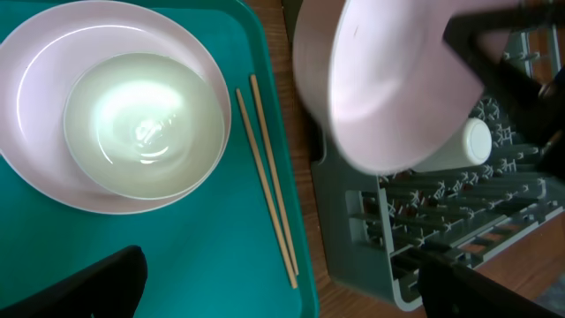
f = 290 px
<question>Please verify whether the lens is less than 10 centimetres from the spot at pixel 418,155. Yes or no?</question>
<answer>no</answer>
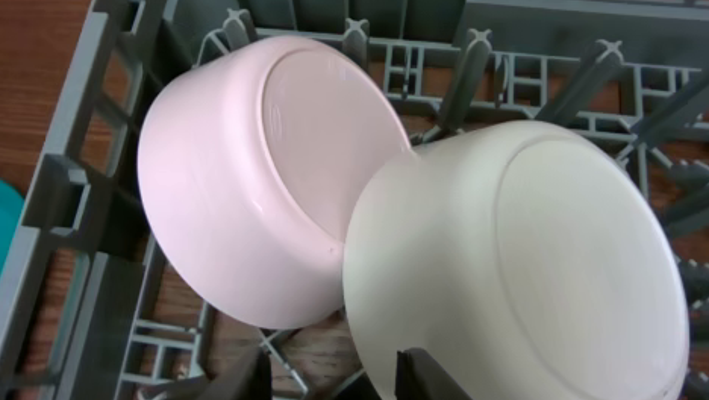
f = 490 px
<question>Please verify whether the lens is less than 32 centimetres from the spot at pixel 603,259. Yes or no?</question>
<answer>yes</answer>
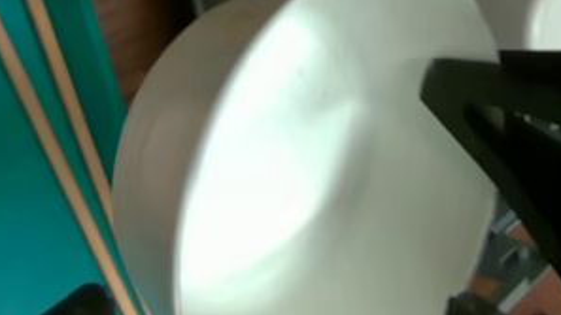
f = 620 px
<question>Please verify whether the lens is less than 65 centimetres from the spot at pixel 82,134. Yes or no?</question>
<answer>yes</answer>
